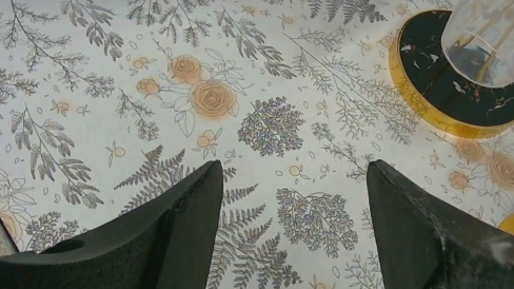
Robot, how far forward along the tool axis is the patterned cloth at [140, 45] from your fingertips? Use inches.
8.5 in
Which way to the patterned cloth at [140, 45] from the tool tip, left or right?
left
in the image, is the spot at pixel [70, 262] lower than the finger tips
yes
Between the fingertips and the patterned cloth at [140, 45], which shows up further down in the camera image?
the fingertips
